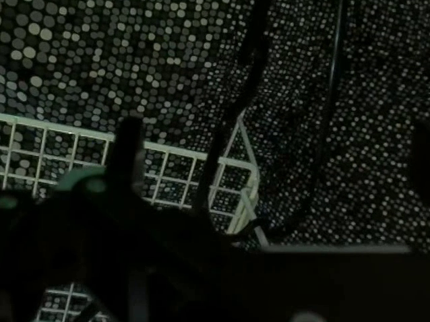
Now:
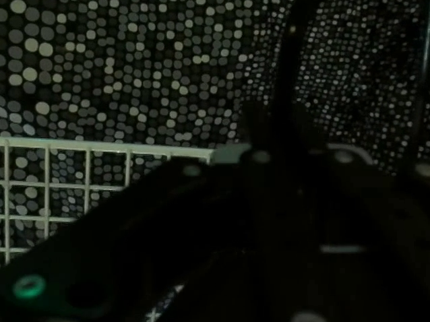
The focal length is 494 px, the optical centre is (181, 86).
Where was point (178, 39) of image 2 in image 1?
[157, 41]
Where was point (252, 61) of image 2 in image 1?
[215, 68]
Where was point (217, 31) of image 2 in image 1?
[190, 41]
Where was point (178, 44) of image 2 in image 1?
[156, 45]
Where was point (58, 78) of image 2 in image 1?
[53, 59]
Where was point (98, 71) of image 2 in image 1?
[87, 58]
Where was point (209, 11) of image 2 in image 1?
[186, 23]
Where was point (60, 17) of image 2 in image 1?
[62, 10]
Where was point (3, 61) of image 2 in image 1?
[8, 38]
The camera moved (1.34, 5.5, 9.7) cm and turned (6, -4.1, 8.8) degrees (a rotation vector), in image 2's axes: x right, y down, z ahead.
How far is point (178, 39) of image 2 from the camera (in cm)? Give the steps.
In image 1: (157, 41)
Lens distortion: small
Corrected for the turn = (157, 41) rotated by (-6, 4.1, -8.8) degrees = (190, 94)
Parallax in y = 94 - 39 = 55 px
Pixels from centre = 94 - 86 = 8 px
Depth = (focal length × move down - pixels from centre × move ahead) / parallax = (494 × 5.5 - 8 × 9.7) / 55 = (2717 - 77.6) / 55 = 2639.4 / 55 = 48.0 cm
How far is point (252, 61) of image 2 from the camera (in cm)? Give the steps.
In image 1: (215, 68)
Lens distortion: small
Corrected for the turn = (215, 68) rotated by (-6, 4.1, -8.8) degrees = (252, 112)
Parallax in y = 112 - 61 = 51 px
Pixels from centre = 112 - 86 = 26 px
Depth = (focal length × move down - pixels from centre × move ahead) / parallax = (494 × 5.5 - 26 × 9.7) / 51 = (2717 - 252.2) / 51 = 2464.8 / 51 = 48.3 cm
